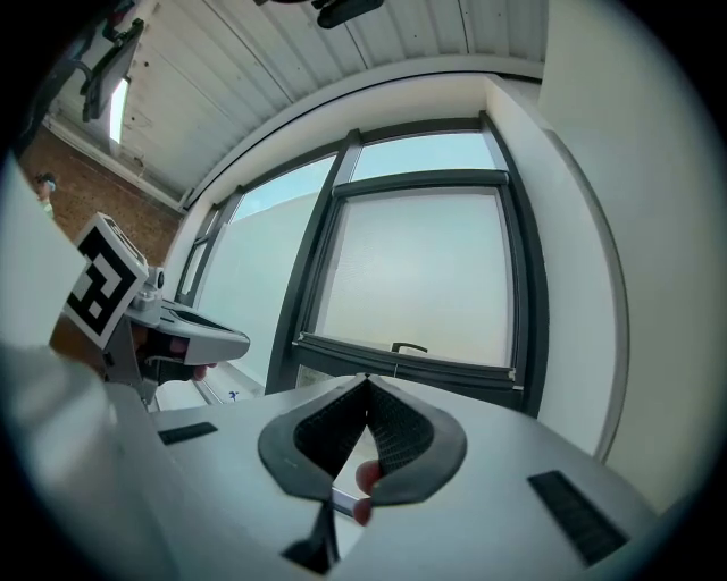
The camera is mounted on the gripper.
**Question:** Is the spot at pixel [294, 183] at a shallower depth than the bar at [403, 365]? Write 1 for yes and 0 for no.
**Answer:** 0

